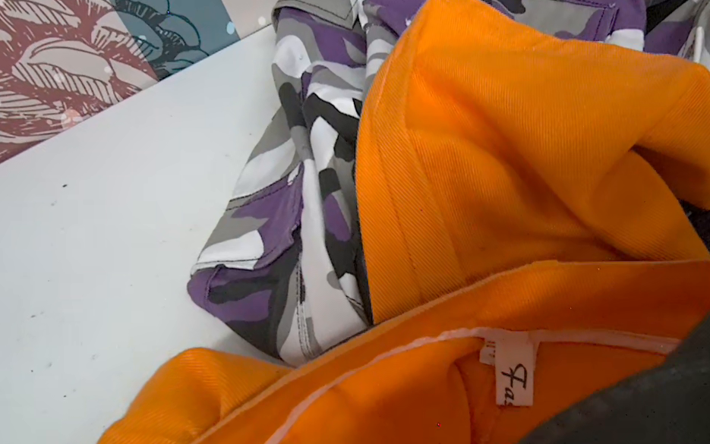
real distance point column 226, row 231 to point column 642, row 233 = 25.0 cm
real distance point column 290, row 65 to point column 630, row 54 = 21.2 cm
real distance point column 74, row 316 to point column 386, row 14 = 28.1 cm
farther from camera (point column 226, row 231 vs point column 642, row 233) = Point column 226, row 231
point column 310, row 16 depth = 43.6 cm
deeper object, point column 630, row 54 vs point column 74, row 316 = Point column 74, row 316
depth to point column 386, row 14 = 38.4 cm
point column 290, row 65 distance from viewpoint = 36.8 cm
